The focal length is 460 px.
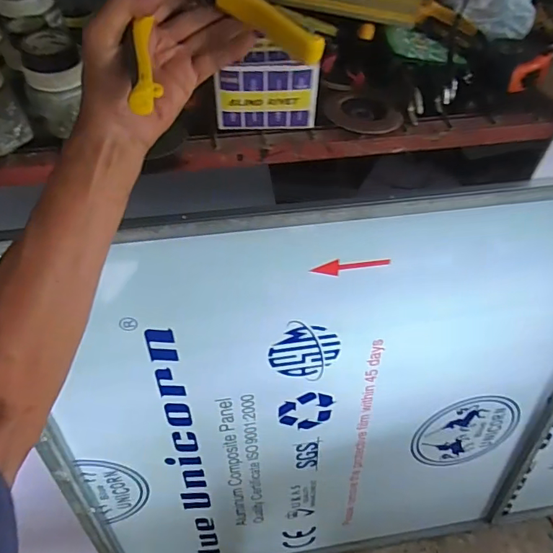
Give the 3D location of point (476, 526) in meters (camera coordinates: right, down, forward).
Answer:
(0.556, 0.696, 1.272)

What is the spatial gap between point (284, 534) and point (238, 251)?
2.385 ft

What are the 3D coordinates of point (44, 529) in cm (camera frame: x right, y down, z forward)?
(-59.7, 64.9, 117.5)

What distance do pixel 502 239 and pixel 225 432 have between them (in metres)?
0.675

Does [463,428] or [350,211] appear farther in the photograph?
[463,428]

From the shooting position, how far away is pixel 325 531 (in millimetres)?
1177

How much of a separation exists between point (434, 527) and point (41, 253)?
4.326 ft

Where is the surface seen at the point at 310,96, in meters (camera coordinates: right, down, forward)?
(0.038, -0.201, 0.509)

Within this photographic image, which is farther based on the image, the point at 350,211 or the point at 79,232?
the point at 350,211

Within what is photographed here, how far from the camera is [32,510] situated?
1.149m

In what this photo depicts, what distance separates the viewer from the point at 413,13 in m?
0.571

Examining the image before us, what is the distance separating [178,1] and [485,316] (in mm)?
904

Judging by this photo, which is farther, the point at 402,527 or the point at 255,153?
the point at 402,527

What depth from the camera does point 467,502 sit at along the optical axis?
1.223 meters

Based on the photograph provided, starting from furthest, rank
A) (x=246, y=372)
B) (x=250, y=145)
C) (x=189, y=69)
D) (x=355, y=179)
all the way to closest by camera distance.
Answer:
(x=246, y=372) > (x=355, y=179) > (x=250, y=145) > (x=189, y=69)

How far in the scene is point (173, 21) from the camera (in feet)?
1.270

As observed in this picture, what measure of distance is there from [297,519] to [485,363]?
584mm

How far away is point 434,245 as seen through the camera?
3.493ft

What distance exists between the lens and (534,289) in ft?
3.017

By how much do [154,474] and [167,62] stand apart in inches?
32.39

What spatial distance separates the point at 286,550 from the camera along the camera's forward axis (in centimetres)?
120.5

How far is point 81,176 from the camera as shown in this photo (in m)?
0.349

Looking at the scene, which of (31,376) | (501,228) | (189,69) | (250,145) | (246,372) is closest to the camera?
(31,376)
